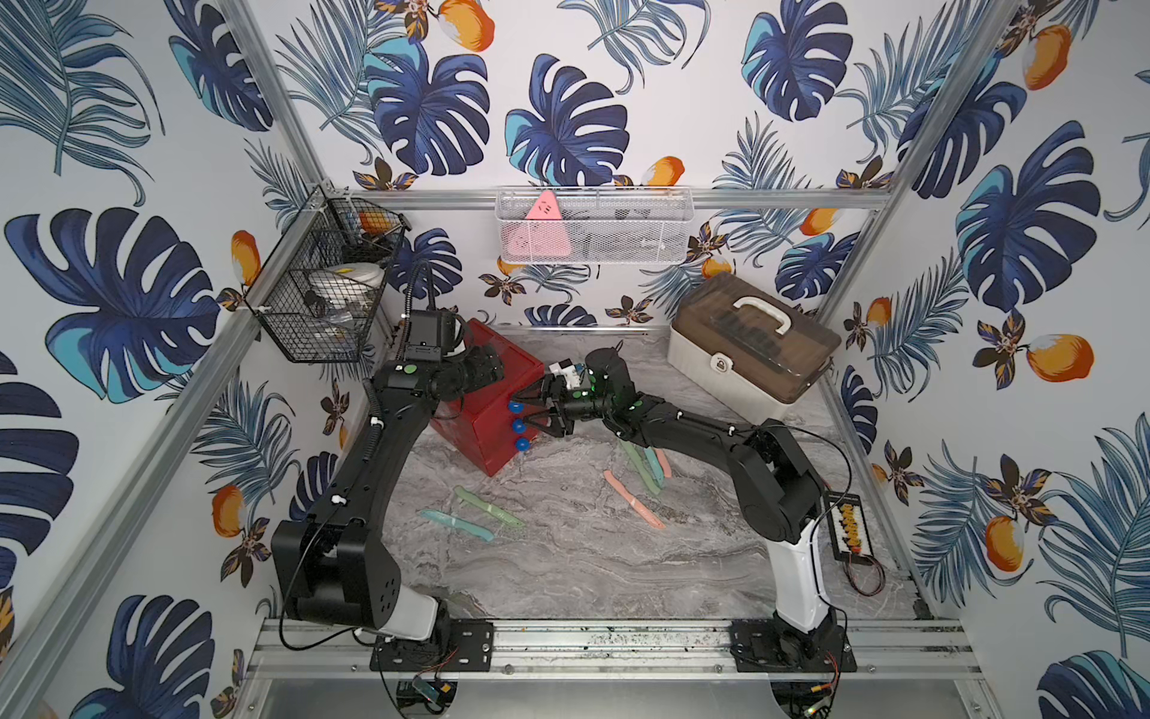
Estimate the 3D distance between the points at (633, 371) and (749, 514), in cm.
62.8
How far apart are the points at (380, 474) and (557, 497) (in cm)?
51.5
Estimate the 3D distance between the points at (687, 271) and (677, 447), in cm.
62.0
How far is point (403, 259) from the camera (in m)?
1.101
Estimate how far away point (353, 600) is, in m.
0.432
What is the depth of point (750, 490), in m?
0.532
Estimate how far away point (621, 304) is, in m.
1.221
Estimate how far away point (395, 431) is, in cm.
51.2
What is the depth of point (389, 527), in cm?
89.7
